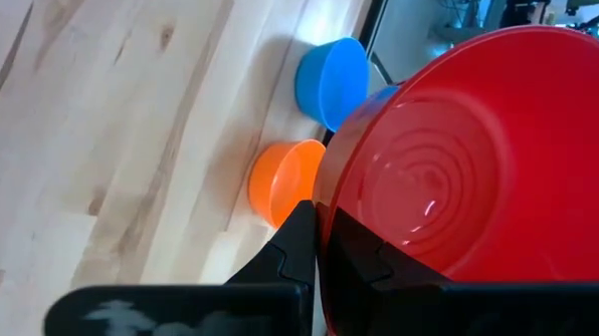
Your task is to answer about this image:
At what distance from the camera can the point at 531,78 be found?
0.113 metres

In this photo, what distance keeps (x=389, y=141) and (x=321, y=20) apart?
1.140 ft

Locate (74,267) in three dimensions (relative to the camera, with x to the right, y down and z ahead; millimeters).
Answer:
(-175, 77, 250)

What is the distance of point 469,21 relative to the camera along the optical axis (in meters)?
3.294

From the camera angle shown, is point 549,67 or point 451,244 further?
point 451,244

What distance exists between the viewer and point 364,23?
19.99 inches

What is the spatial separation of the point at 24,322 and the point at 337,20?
45.8 cm

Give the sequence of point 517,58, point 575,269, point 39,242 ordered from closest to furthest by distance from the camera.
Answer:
point 517,58, point 575,269, point 39,242

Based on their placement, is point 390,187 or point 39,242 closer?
point 390,187

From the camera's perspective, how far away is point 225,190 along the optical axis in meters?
0.358

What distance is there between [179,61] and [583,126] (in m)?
0.272

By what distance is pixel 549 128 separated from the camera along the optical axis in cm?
12.5

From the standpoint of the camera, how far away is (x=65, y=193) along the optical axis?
0.233m

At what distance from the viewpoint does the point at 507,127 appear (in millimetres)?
129

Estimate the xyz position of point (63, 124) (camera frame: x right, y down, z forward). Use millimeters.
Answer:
(-164, -30, 221)

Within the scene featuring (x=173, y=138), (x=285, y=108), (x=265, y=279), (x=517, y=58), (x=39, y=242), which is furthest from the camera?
(x=285, y=108)

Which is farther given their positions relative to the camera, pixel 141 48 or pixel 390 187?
pixel 141 48

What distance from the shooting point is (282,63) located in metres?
0.382

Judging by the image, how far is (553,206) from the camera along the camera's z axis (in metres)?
0.133

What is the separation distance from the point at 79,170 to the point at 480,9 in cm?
390.0

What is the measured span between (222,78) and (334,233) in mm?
270

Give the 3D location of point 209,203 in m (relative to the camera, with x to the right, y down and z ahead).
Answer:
(-0.095, 0.037, 0.345)

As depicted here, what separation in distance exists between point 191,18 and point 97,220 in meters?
0.185
